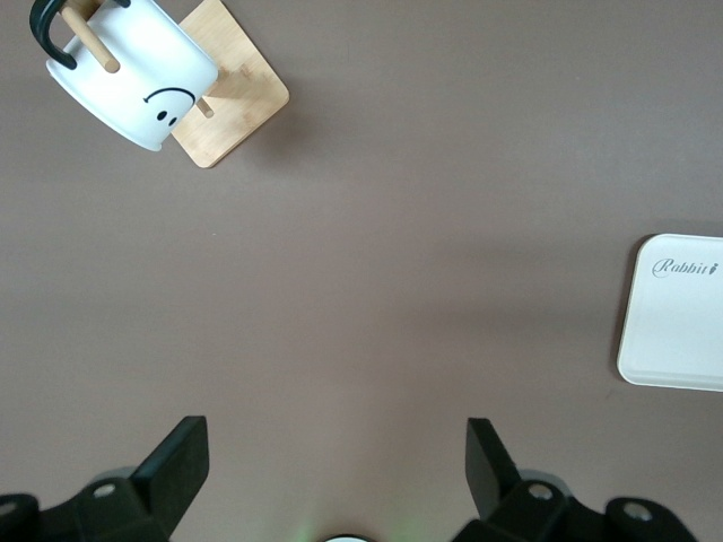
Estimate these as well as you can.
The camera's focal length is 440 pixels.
Question: Is the black handle near (38,25) to the left of the tool center point of the end effector? Answer in JSON.
Answer: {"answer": true}

Question: is the white cup near (166,72) on the left or right of the robot's hand in this shot? Answer in JSON.
Answer: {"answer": "left"}

Question: Would the fingertips overshoot the black handle near (38,25) if the gripper advanced 200 millimeters? Answer in JSON.
Answer: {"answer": true}

